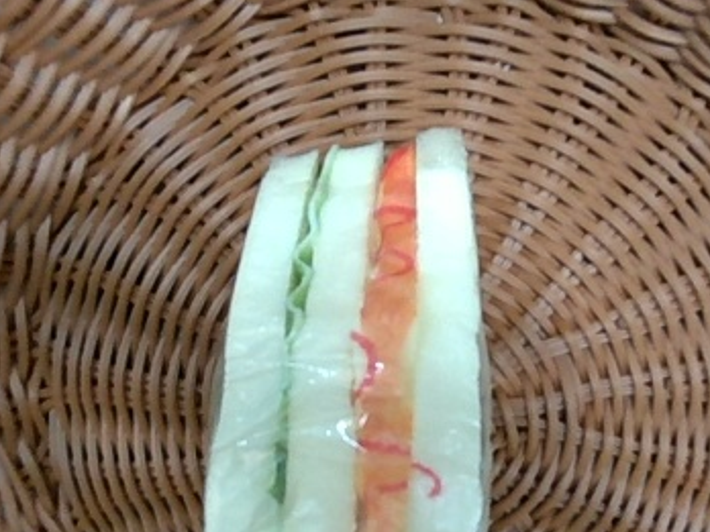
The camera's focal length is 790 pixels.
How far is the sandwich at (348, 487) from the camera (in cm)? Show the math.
Physical size ≈ 5.0 cm
Edge pixels: (207, 487), (486, 487)
Size in pixels = 486 - 207 = 279 px
Depth = focal length × physical size / size in pixels = 790 × 5.0 / 279 = 14.2 cm
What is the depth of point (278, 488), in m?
0.139
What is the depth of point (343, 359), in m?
0.150
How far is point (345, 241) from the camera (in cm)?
16.5
